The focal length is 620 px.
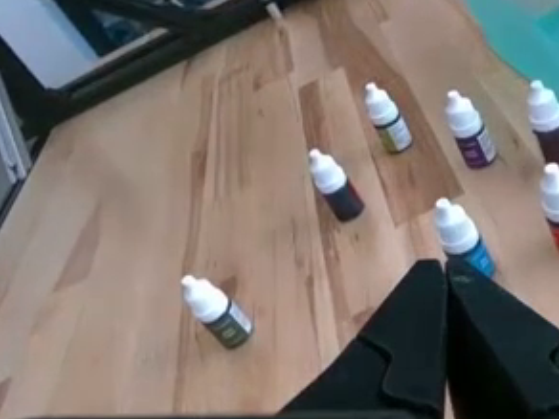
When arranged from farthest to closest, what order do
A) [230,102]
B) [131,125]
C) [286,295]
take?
[131,125] > [230,102] > [286,295]

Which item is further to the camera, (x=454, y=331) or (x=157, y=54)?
(x=157, y=54)

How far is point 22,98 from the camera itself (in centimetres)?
79.1

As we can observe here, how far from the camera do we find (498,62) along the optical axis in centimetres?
41.8

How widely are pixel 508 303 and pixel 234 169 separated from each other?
426 mm

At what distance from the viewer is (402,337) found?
73 millimetres

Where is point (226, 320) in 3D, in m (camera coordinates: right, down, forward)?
(-0.025, 0.058, 0.337)

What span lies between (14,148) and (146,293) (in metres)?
0.386

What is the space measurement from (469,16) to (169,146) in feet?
0.967

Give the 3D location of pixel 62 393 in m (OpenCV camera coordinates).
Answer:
(-0.125, 0.108, 0.399)

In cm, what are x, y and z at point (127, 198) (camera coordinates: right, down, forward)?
(-12.5, -1.1, 55.7)

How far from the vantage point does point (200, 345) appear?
365mm

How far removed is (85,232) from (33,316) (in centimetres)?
8.8

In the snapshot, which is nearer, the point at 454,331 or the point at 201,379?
the point at 454,331

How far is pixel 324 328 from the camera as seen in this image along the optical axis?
12.75 inches

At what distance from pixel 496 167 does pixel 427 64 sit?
0.154 meters

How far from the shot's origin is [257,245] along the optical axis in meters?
0.407

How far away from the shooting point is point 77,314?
45.7 cm

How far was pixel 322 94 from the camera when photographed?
0.517 meters

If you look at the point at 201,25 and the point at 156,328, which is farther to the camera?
the point at 201,25

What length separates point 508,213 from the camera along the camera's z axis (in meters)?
0.311

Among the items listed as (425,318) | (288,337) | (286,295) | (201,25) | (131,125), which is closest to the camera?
(425,318)

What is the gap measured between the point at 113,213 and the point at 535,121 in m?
0.364
